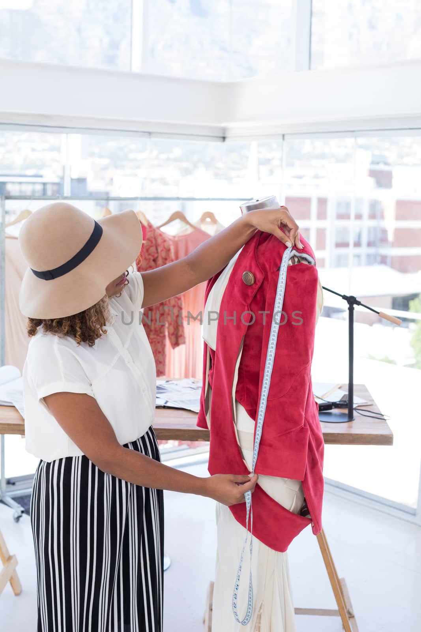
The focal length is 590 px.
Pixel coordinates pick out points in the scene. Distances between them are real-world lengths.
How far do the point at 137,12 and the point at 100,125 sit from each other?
747 millimetres

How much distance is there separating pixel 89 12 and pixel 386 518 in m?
3.51

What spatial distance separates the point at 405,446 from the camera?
3525 millimetres

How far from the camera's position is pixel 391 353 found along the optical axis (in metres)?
3.50

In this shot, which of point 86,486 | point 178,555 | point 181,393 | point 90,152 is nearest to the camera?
point 86,486

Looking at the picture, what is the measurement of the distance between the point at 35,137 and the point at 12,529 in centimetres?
224

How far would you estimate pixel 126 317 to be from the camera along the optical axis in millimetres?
1699

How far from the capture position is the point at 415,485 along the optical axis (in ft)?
11.4

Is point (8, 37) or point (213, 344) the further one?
point (8, 37)

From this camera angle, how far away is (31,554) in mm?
2990

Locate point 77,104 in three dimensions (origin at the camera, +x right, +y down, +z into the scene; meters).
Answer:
(-0.75, -1.20, 3.31)

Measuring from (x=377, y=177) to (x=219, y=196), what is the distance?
1174mm

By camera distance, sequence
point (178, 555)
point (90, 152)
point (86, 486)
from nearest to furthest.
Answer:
point (86, 486)
point (178, 555)
point (90, 152)

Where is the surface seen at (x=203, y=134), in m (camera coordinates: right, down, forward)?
(-0.05, -1.22, 3.95)

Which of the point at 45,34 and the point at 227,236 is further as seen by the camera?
the point at 45,34

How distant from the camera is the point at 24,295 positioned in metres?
1.48

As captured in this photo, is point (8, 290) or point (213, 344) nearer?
point (213, 344)

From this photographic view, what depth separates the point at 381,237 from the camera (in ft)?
11.3

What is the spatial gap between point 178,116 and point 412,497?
271cm

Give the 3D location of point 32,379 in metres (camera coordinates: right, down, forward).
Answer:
(-0.45, 0.16, 1.47)

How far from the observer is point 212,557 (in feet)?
9.89

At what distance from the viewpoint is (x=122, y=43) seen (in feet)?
11.9

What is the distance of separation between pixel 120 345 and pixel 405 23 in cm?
256
